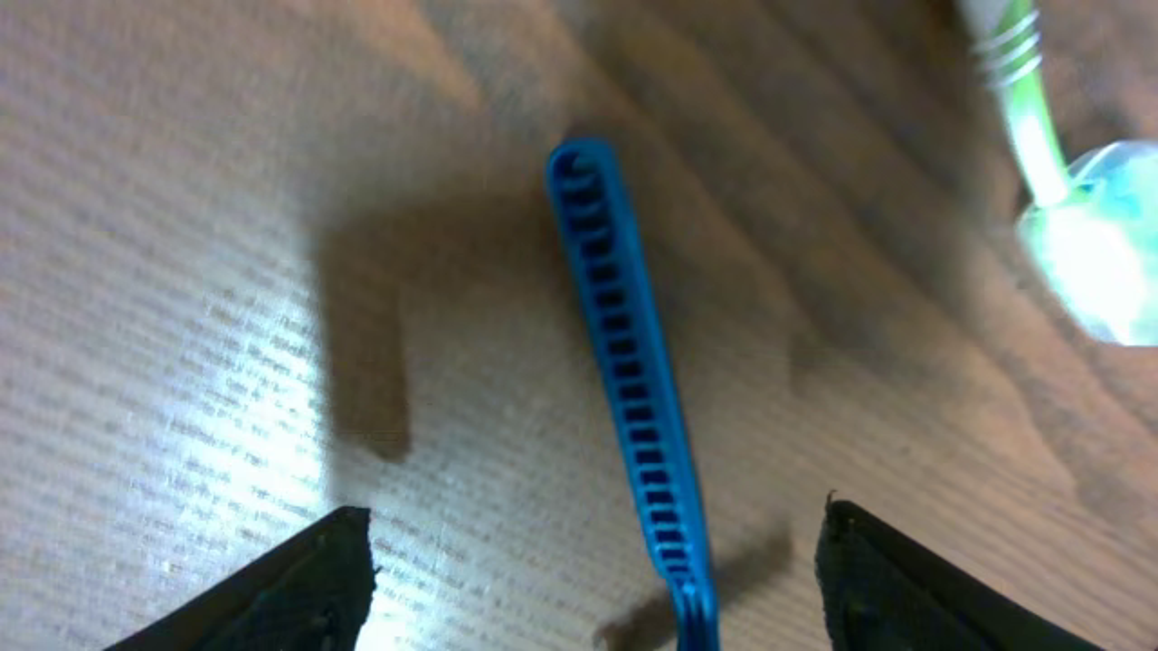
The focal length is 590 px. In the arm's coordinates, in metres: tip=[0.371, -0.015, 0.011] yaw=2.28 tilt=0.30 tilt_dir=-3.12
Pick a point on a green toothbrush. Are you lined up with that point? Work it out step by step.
Green toothbrush: at (1088, 226)
Where the gripper would land: (557, 469)
Gap right in the picture ≈ 0.104 m
Gap up in the picture ≈ 0.049 m
Picture right, in the arm's axes = (cos(yaw), sin(yaw)) = (cos(2.28), sin(2.28)) = (-0.651, 0.759)
Picture up, in the arm's axes = (-sin(yaw), cos(yaw)) = (-0.759, -0.651)
Move = gap right × picture right + gap up × picture up = 0.104 × (-0.651, 0.759) + 0.049 × (-0.759, -0.651) = (-0.105, 0.047) m
New position = tip + move = (0.371, -0.015) + (-0.105, 0.047) = (0.266, 0.032) m
Distance to move = √((-0.105)² + 0.047²) = 0.115 m
Lined up (within 0.02 m)? 0.115 ≥ 0.02, so no
